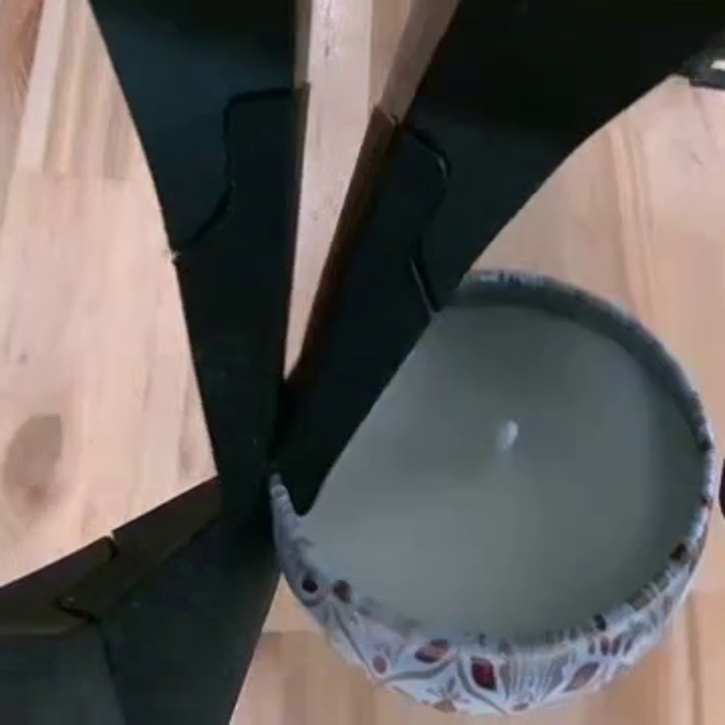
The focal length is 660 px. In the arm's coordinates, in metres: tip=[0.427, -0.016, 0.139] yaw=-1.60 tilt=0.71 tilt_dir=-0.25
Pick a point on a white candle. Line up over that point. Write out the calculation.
White candle: pixel (498, 516)
Spot straight below the gripper: (523, 475)
Error right in the picture: about -0.008 m
Error up in the picture: about -0.008 m
Picture right, in the arm's axes = (cos(yaw), sin(yaw)) = (cos(-1.60), sin(-1.60)) = (-0.029, -1.000)
Picture up, in the arm's axes = (-sin(yaw), cos(yaw)) = (1.000, -0.029)
Move = error right * picture right + error up * picture up = -0.008 * (-0.029, -1.000) + (-0.008) * (1.000, -0.029) = (-0.008, 0.008) m
Target = tip + move = (0.427, -0.016) + (-0.008, 0.008) = (0.419, -0.008) m
Distance to move = sqrt((-0.008)^2 + 0.008^2) = 0.011 m
Lined up before moving (within 0.02 m)? 0.011 < 0.02, so yes
